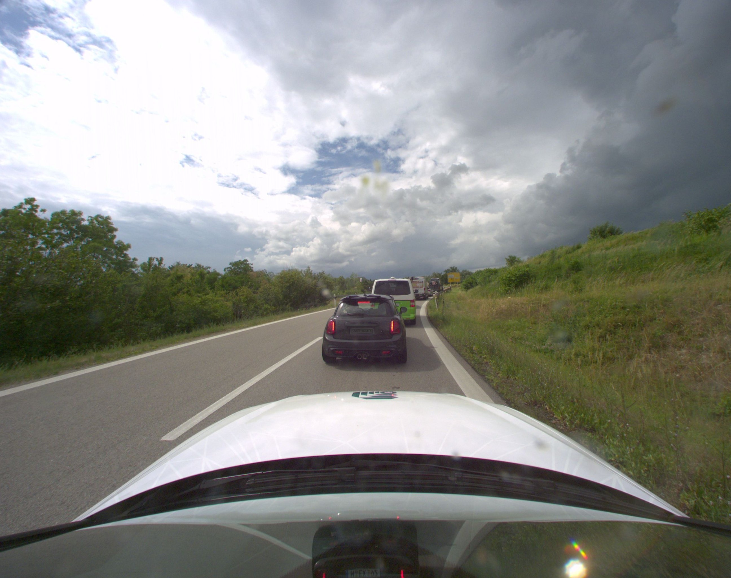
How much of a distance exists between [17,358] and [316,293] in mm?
23639

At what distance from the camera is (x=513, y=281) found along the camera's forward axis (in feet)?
77.5

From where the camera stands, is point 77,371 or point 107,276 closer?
point 77,371

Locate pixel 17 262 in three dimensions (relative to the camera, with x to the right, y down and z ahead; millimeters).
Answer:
(-11556, -792, 8946)

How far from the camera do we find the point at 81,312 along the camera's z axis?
978cm

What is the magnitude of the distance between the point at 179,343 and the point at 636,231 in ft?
120

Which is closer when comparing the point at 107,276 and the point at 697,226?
the point at 107,276

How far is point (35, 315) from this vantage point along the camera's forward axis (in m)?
8.64

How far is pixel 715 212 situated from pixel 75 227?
3806 cm

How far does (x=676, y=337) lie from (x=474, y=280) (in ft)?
211

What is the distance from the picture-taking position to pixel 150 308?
1489cm

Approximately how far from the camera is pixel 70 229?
1593cm

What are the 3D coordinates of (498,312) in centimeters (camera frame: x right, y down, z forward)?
(620, 120, 1325)

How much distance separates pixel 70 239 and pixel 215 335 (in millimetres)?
14277

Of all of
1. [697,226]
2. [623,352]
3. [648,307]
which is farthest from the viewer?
[697,226]

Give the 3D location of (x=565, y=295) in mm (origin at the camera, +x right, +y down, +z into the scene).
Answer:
(8107, 326, 11404)

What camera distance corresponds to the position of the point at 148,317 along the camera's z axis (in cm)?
1568

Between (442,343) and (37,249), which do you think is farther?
(37,249)

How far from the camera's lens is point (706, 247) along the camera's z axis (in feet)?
40.4

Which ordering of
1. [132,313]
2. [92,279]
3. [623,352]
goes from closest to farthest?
[623,352], [92,279], [132,313]

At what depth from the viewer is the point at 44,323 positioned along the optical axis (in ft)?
29.3

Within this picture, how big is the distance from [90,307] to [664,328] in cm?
1784

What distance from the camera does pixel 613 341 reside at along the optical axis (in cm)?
665
